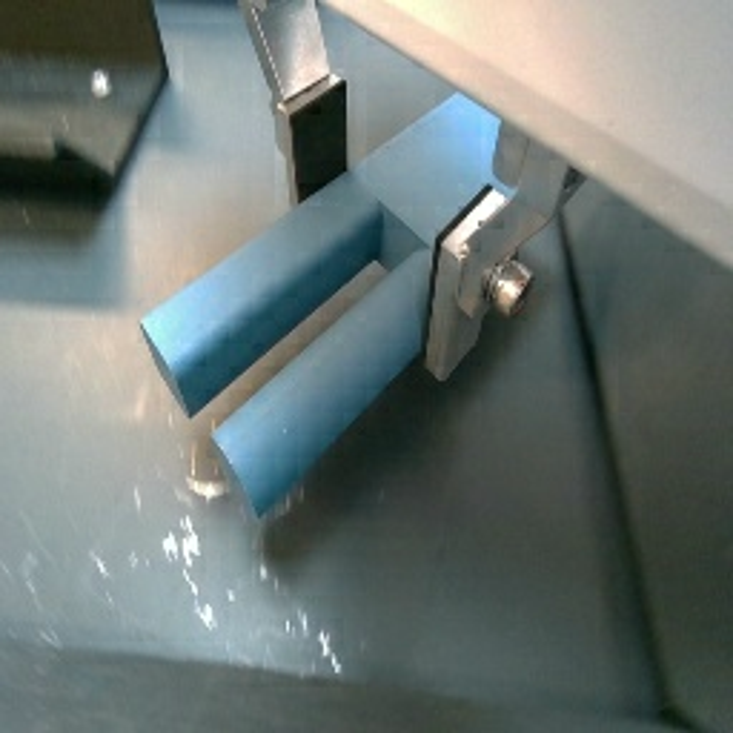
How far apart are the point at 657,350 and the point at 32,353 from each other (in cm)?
22.0

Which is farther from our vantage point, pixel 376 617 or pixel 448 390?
pixel 448 390

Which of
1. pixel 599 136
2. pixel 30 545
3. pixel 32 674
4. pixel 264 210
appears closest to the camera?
pixel 599 136

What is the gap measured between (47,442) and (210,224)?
0.300 feet

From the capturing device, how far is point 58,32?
23.5cm

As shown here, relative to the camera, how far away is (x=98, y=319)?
6.79 inches

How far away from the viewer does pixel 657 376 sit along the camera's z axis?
14.3 cm

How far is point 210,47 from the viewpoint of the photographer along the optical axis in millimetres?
267

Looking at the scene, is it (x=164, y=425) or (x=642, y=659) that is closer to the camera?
(x=642, y=659)

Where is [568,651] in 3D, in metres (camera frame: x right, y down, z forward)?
(0.059, 0.060, 0.124)

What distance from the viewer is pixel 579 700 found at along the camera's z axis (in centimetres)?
11.9

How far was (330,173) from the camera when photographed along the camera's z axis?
16.2 cm

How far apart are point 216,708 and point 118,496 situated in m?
0.06

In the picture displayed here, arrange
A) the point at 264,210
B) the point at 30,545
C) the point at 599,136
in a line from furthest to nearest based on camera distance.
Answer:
the point at 264,210 > the point at 30,545 > the point at 599,136

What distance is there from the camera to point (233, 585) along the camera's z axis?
130 mm

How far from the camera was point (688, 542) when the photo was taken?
0.12 m

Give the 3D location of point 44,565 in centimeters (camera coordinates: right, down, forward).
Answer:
(-9.3, 4.4, 13.1)

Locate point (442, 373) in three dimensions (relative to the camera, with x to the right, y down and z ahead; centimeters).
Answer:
(2.6, 0.2, 14.0)

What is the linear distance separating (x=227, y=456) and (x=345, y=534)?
4.6 cm

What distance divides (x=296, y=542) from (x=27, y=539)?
8.2cm

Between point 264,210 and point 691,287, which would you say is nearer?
point 691,287

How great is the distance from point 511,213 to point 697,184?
58 mm

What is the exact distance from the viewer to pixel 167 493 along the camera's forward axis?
0.466 ft
